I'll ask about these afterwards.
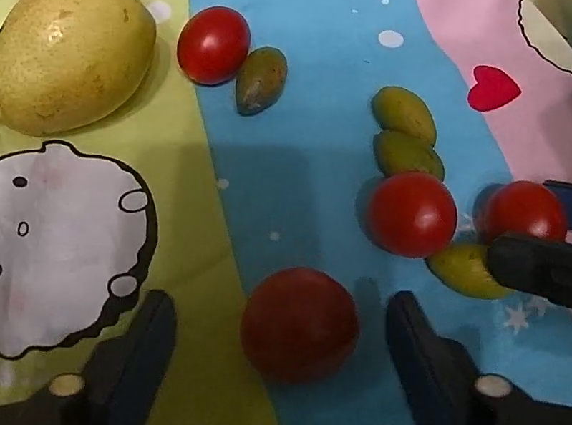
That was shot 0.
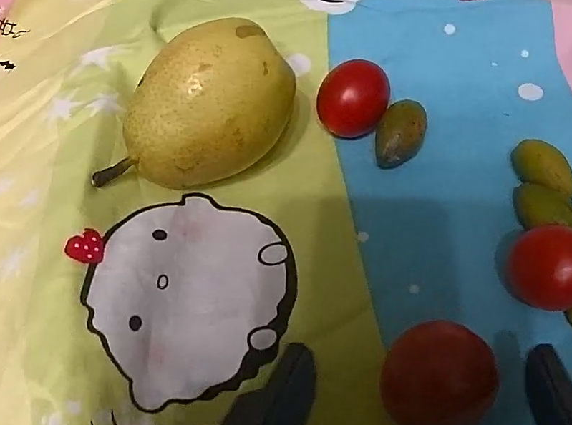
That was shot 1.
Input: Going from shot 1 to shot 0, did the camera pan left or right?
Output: right
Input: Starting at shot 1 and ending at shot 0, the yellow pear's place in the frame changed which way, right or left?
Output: left
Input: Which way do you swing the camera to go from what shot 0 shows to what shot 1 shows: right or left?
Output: left
